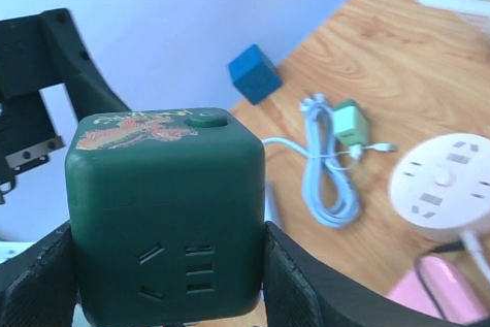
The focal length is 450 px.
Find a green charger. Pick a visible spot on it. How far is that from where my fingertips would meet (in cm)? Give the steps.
Where the fingertips would meet: pixel (172, 230), depth ≈ 14.9 cm
Green charger: pixel (165, 166), depth ≈ 11.8 cm
Ahead = object depth - fingertip depth = 11.8 - 14.9 = -3.1 cm
Right of the fingertips ≈ -0.1 cm
Down from the fingertips ≈ -2.1 cm
Distance = √(ahead² + right² + down²) = √((-3.1)² + (-0.1)² + (-2.1)²) = 3.7 cm
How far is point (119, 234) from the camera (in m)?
0.12
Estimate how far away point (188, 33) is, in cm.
73.9
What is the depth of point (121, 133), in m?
0.13
